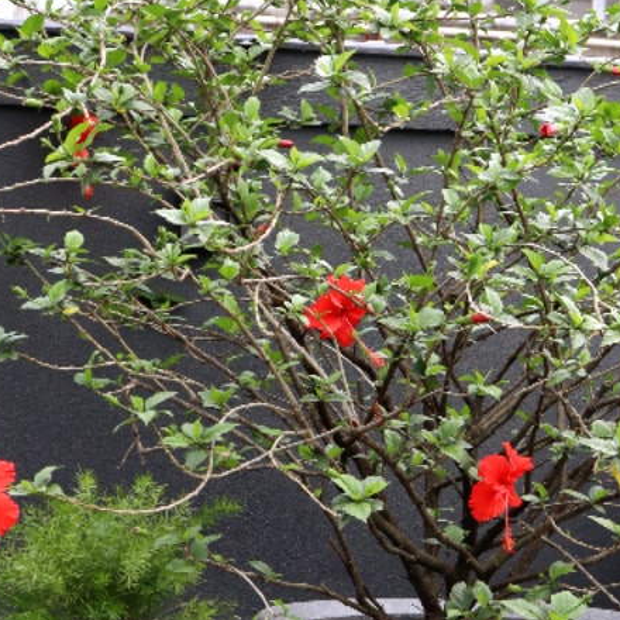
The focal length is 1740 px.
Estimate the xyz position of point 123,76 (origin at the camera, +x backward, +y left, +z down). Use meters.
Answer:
(-4.13, 0.44, -0.55)

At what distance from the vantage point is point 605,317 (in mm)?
3826

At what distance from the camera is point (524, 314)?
13.0ft

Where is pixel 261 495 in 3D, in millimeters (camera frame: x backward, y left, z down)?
(-5051, 141, 539)

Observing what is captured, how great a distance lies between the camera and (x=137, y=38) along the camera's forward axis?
4255 millimetres

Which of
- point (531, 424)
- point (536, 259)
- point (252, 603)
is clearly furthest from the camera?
point (252, 603)

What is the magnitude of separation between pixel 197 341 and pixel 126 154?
699 millimetres

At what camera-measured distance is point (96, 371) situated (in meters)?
4.91

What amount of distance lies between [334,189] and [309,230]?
1294mm

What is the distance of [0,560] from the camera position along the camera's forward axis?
4077 millimetres

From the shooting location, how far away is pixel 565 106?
3668 millimetres

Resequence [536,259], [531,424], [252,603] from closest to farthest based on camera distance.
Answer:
[536,259]
[531,424]
[252,603]

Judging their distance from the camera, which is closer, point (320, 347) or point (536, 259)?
point (536, 259)

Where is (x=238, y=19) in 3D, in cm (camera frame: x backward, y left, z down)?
(-460, 19, -76)

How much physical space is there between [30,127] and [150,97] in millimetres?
1088

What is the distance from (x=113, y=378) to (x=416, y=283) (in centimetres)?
142

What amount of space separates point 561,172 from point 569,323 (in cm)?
38

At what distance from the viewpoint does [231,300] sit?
12.5 feet

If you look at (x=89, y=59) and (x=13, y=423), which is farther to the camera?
(x=13, y=423)

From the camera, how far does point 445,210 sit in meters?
3.99

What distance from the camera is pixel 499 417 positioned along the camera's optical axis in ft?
13.8

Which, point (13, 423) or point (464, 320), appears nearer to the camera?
point (464, 320)

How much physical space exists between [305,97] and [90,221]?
713 millimetres
